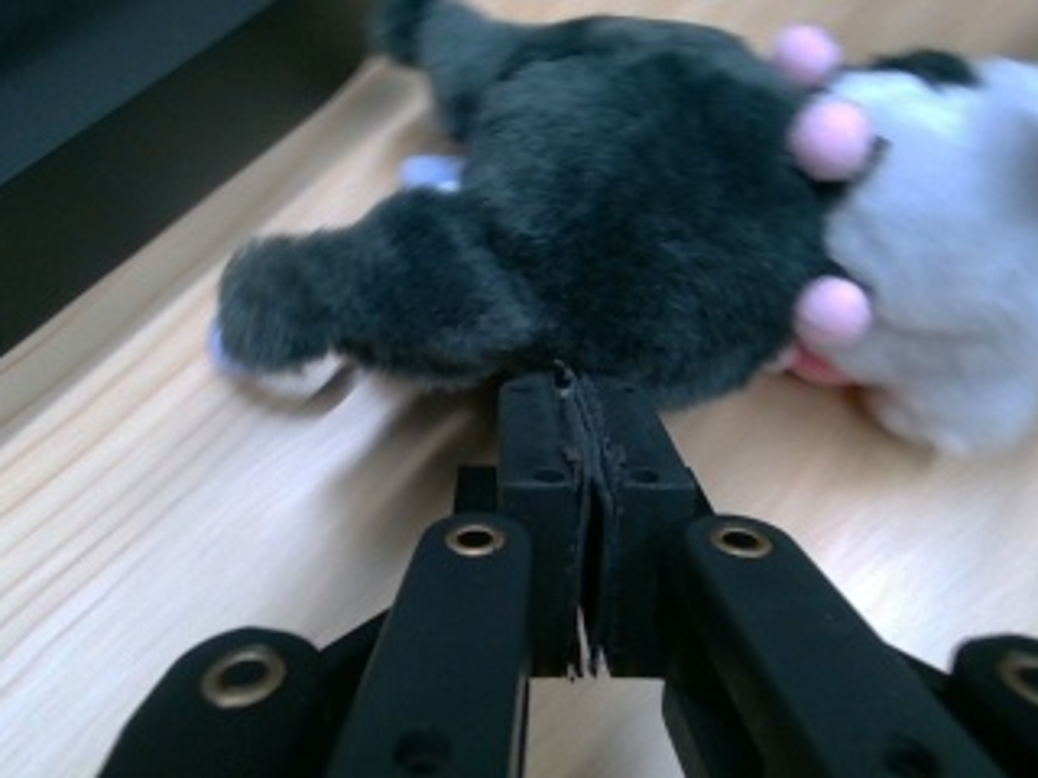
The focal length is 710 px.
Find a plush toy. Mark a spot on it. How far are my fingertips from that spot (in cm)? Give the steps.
Where the fingertips would meet: at (556, 436), depth: about 11.4 cm
Plush toy: at (984, 225), depth: about 9.6 cm
Forward = object depth - fingertip depth = 9.6 - 11.4 = -1.8 cm
Right of the fingertips: about 5.8 cm
Down from the fingertips: about -3.0 cm
Straight-line distance = sqrt(forward^2 + right^2 + down^2) = sqrt((-1.8)^2 + 5.8^2 + (-3.0)^2) = 6.8 cm
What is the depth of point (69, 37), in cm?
16.4
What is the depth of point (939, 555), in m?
0.120
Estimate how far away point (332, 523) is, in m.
0.118
